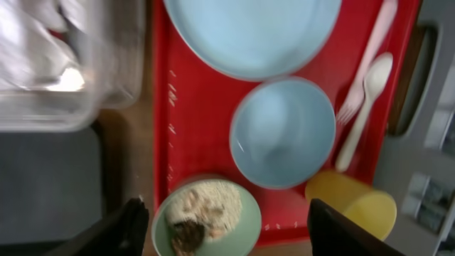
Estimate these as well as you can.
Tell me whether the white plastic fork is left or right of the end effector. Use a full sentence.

In the photo, the white plastic fork is found to the right of the gripper.

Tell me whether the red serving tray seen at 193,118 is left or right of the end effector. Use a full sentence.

In the photo, the red serving tray is found to the left of the gripper.

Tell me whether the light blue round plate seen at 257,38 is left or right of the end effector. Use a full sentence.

In the photo, the light blue round plate seen at 257,38 is found to the right of the gripper.

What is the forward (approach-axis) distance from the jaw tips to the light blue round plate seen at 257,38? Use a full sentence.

To be level with the light blue round plate seen at 257,38, the gripper must still advance 20.0 cm.

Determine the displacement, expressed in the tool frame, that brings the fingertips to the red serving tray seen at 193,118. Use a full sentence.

The gripper should go 3.8 cm left, 3.2 cm down and 16.9 cm forward.

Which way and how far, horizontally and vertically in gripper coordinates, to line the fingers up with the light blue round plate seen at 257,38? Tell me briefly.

Shift 3.2 cm right and 5.0 cm up.

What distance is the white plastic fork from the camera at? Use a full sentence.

The z-distance from the camera to the white plastic fork is 27.3 cm.

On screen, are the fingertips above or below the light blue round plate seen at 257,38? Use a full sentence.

The fingertips appear below the light blue round plate seen at 257,38 in the picture.

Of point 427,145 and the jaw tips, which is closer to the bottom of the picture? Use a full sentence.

The jaw tips are closer to the bottom edge than point 427,145.

